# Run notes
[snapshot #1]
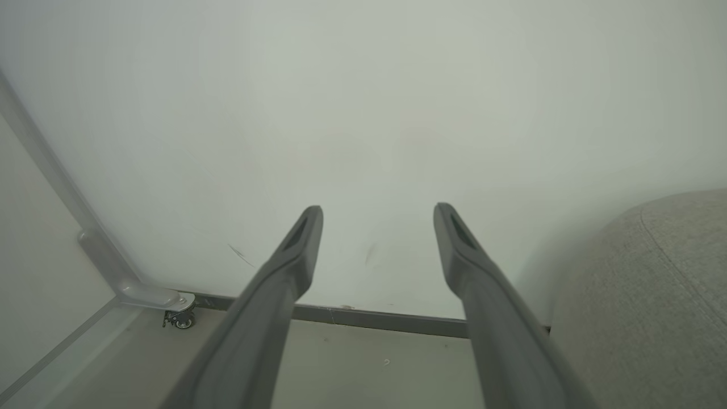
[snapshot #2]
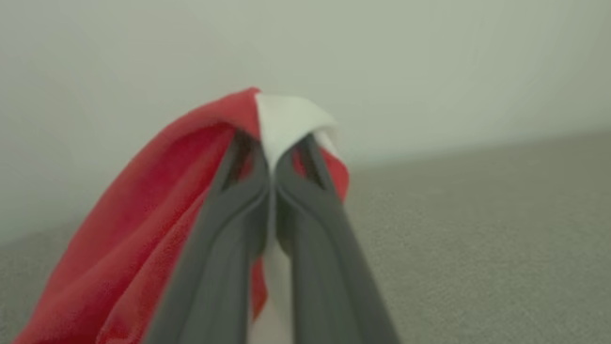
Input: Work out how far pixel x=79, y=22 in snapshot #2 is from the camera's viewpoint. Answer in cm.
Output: 28.9 cm
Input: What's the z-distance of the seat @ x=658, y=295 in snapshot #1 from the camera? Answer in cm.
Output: 19.1 cm
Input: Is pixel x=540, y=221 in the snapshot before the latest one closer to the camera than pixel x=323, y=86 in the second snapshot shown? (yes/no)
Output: Yes
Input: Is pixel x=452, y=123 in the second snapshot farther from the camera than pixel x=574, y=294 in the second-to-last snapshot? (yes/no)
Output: Yes
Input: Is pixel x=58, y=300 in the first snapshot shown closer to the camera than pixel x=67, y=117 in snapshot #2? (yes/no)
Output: No
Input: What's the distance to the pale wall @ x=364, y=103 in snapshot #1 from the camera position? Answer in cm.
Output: 32.9 cm
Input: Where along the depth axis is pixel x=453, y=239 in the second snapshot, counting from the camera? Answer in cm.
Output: 40.6 cm
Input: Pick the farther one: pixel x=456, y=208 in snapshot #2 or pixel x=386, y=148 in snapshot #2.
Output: Pixel x=386, y=148 in snapshot #2
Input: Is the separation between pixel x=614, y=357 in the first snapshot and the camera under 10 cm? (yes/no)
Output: No
